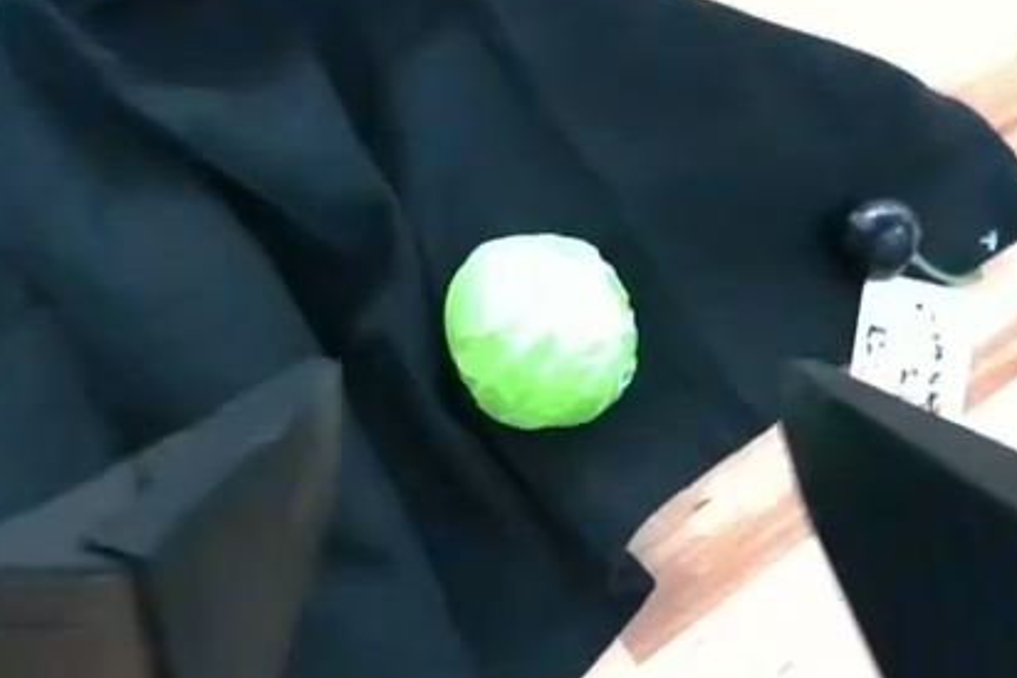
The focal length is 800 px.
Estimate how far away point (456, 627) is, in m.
0.196
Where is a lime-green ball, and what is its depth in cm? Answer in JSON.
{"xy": [540, 325], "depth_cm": 18.7}
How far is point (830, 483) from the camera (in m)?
0.094
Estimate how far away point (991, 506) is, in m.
0.069
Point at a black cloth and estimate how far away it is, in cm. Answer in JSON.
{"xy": [167, 105], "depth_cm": 18.8}
